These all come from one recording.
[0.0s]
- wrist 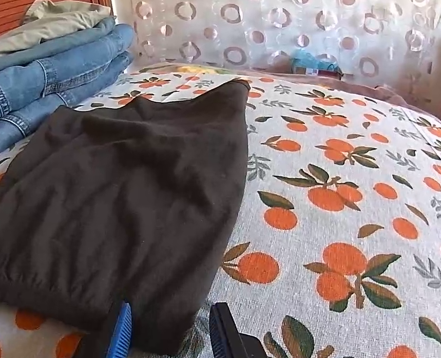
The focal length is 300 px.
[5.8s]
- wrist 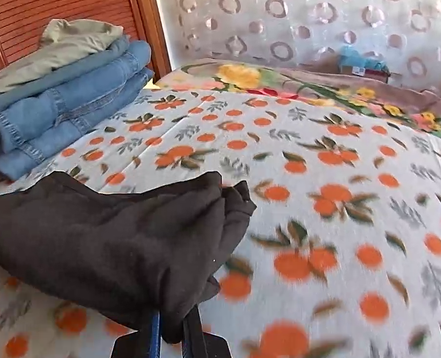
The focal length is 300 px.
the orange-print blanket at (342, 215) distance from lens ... 24.4 cm
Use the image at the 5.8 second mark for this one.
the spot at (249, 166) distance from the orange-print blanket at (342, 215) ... 10.4 cm
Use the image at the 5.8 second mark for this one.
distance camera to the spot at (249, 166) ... 30.7 cm
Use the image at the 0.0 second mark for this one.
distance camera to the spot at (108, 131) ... 28.3 cm
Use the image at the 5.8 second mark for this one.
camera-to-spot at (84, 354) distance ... 15.8 cm
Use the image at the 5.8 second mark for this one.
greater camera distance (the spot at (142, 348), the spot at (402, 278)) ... The spot at (402, 278)
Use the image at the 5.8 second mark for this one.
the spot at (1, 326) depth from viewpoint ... 17.0 cm
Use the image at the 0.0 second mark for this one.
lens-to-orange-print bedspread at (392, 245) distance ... 18.0 cm
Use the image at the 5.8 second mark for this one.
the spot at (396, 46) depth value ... 158.2 cm
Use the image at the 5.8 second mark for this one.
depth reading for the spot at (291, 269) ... 20.2 cm
